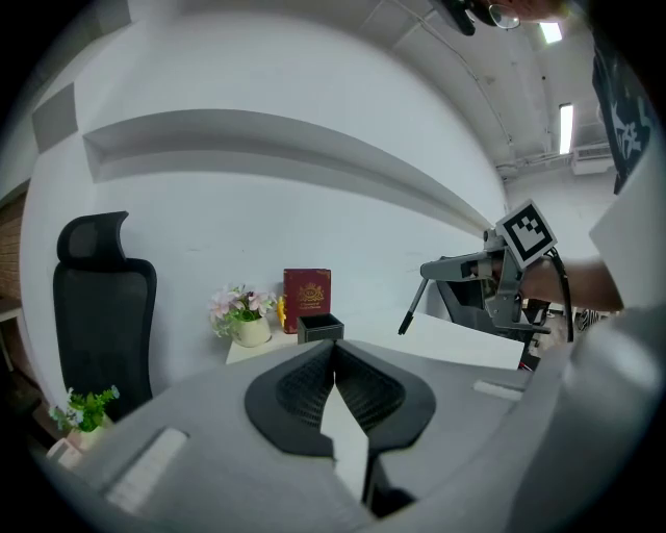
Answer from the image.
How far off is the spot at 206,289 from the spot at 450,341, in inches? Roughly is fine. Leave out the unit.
33
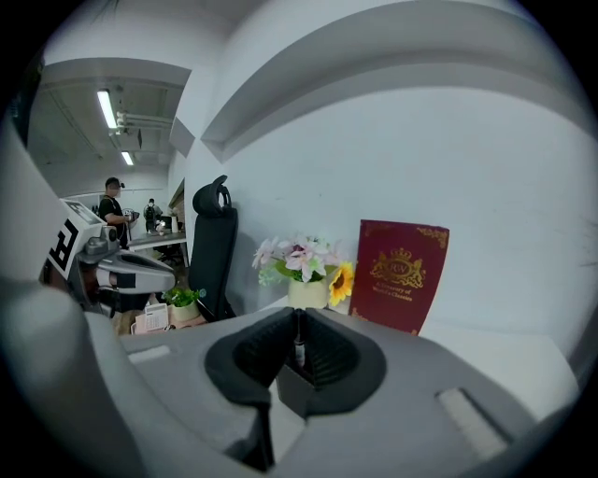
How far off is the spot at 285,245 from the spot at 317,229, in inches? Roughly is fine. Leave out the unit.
6
